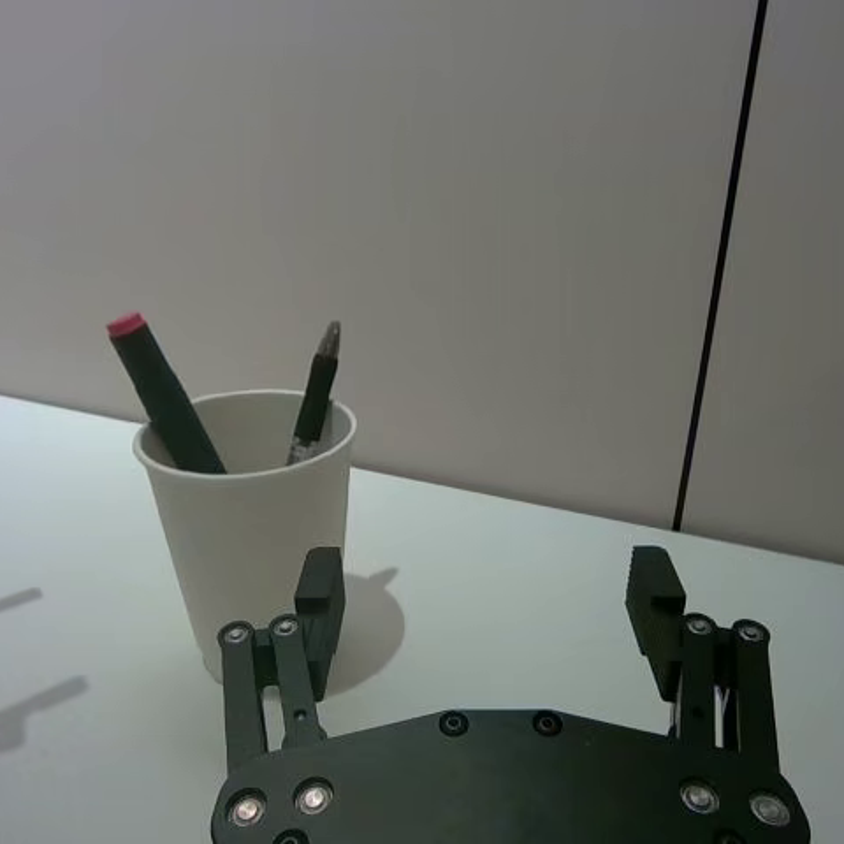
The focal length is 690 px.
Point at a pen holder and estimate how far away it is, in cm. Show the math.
Pixel: (241, 528)
Endpoints: (170, 552), (348, 494)
Size in the image = √((348 − 170)² + (552 − 494)²) = 187 px
Physical size ≈ 7.2 cm
Distance from the camera = focal length × physical size ÷ size in the image = 690 × 7.2 ÷ 187 = 26.6 cm
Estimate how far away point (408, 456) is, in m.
0.488
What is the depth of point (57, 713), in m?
0.287
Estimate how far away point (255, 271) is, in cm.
47.6
